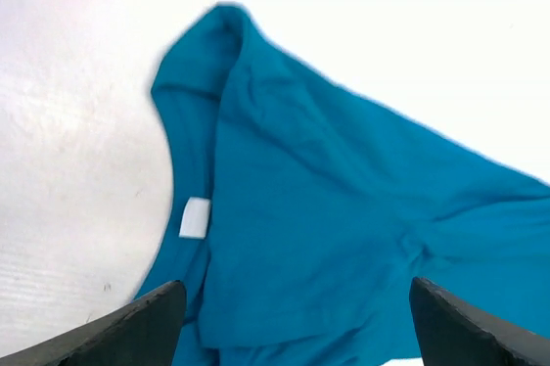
**Question:** Should the gripper translate right or left in the image frame to increase separation from the teal-blue soft cloth t-shirt at x=343, y=202?
**Answer:** Left

**Question:** Would the white label come within reach after the fingertips travel 0.07 metres straight toward it?
**Answer:** No

**Question:** Would the fingertips overshoot the level of the teal-blue soft cloth t-shirt at x=343, y=202 were the gripper moved 0.24 metres forward along its axis?
**Answer:** Yes

